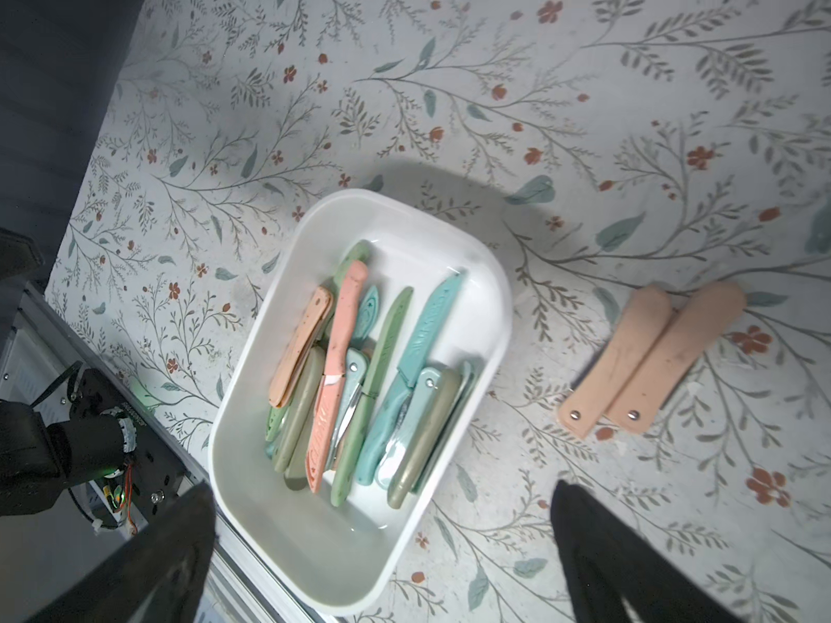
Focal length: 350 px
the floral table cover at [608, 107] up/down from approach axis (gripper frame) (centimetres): 9.4 up
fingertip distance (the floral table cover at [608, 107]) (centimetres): 27.6
